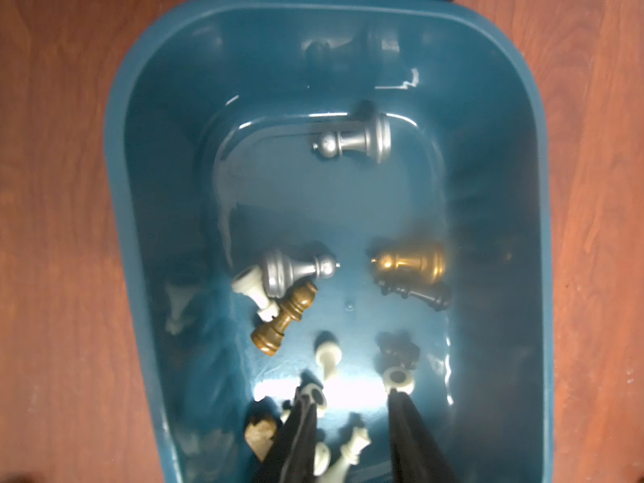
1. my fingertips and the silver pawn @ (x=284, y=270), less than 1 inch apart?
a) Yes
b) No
b)
